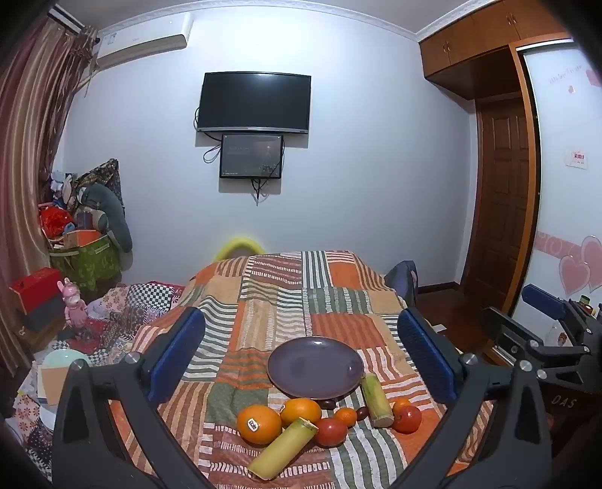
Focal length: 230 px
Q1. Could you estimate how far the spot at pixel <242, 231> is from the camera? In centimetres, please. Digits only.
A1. 153.3

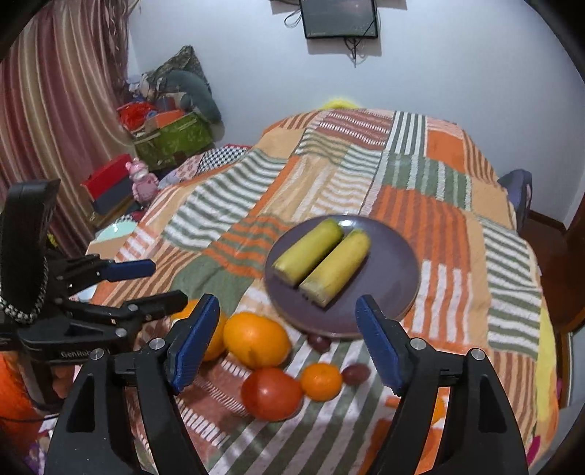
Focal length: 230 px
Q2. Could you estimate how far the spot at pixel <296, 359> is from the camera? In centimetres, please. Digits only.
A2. 20.2

